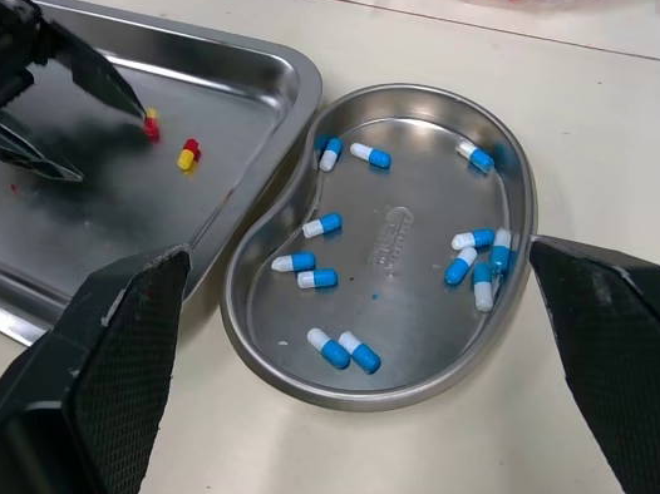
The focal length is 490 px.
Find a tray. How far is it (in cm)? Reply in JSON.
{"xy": [404, 212], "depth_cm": 24.3}
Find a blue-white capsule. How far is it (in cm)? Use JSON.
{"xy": [457, 271], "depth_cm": 21.4}
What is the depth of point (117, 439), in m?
0.07
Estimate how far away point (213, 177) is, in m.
0.27
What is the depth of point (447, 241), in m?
0.23
